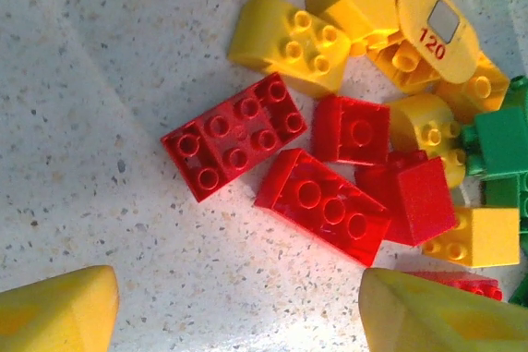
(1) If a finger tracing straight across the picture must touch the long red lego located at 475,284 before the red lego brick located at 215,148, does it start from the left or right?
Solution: Right
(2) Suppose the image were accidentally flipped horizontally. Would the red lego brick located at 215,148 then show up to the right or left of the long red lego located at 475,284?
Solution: Right
